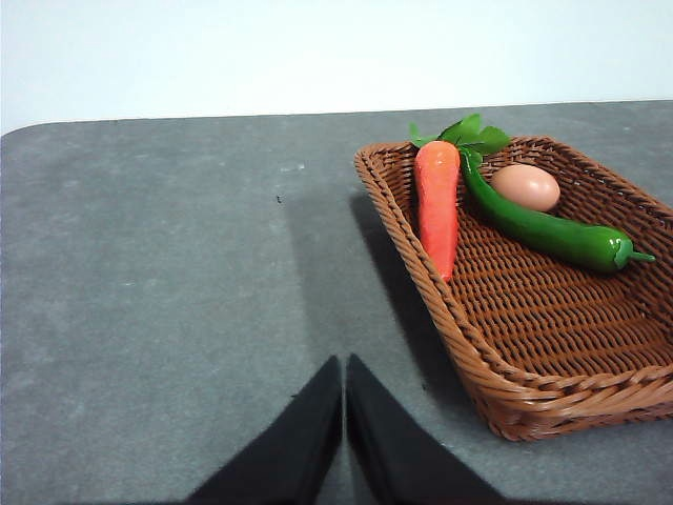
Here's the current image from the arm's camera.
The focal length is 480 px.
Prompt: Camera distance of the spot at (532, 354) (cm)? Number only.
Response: 28.2

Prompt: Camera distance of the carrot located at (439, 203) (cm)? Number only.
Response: 36.7

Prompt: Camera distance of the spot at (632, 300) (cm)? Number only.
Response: 32.4

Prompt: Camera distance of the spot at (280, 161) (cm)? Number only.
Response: 56.2

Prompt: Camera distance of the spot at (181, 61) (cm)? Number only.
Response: 65.3

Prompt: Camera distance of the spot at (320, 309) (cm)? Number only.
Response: 33.4

